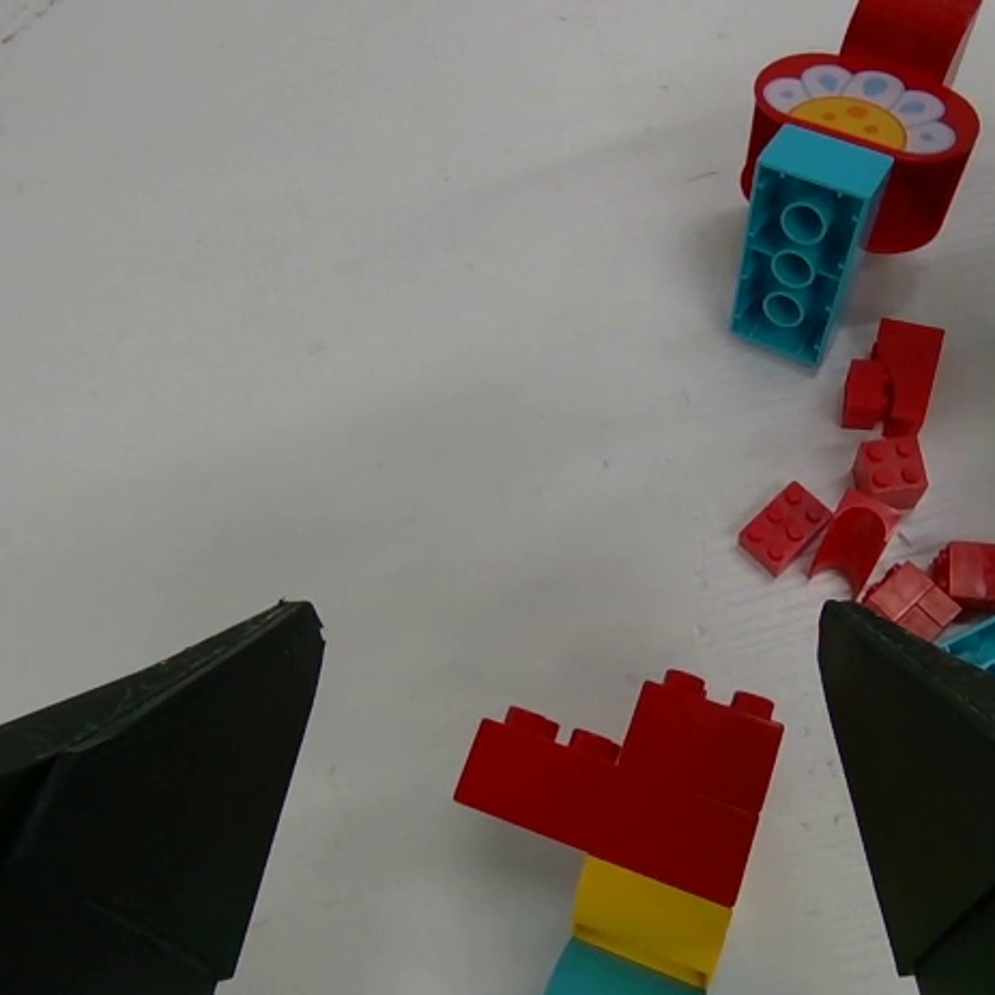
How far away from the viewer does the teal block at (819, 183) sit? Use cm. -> around 21.4 centimeters
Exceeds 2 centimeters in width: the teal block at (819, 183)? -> yep
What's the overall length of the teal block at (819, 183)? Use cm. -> around 6.5 centimeters
